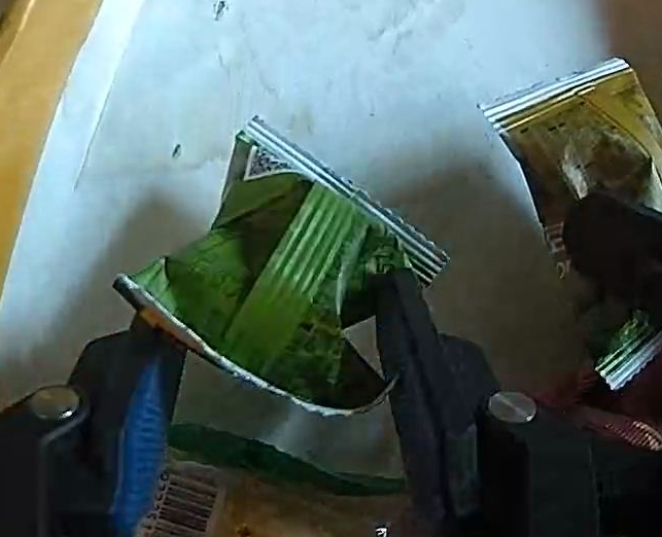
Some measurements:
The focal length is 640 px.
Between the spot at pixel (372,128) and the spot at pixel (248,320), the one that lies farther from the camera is the spot at pixel (372,128).
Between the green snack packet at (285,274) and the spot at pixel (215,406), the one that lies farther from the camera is the spot at pixel (215,406).
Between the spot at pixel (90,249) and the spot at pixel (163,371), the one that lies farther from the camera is the spot at pixel (90,249).
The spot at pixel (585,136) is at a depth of 12.5 centimetres.
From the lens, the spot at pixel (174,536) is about 10.6 centimetres away.
